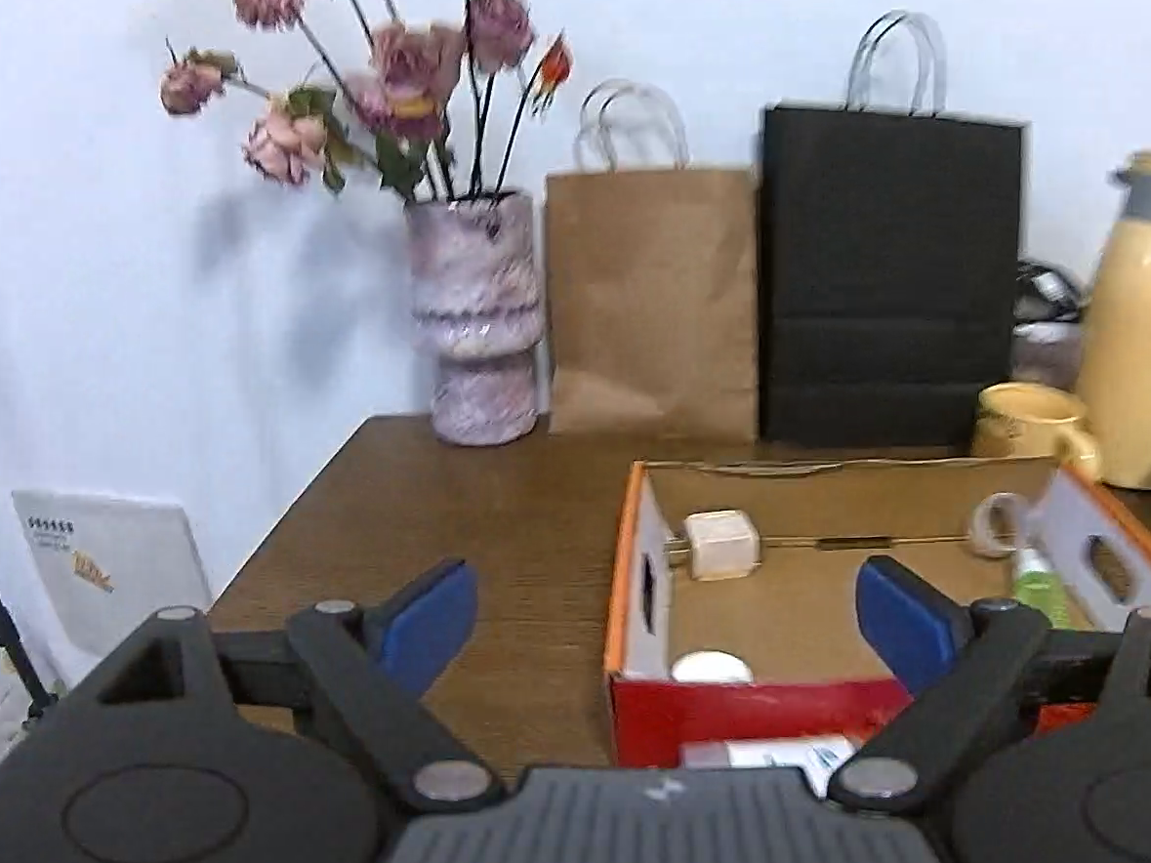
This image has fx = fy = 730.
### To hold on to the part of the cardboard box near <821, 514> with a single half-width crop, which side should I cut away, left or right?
Left.

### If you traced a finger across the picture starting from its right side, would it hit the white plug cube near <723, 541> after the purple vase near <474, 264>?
No.

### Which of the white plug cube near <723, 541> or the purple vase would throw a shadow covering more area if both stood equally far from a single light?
The purple vase.

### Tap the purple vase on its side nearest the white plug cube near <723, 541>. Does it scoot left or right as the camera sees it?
Left.

